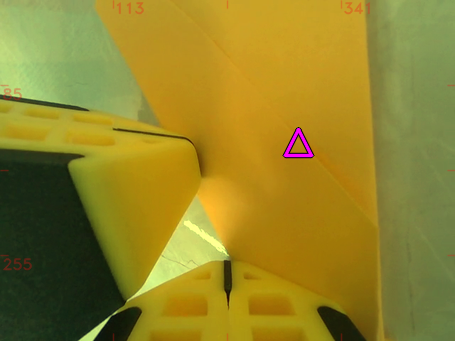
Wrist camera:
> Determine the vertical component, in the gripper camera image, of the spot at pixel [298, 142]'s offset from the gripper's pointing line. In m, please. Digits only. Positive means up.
0.050
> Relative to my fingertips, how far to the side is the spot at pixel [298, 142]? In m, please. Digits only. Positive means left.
-0.016
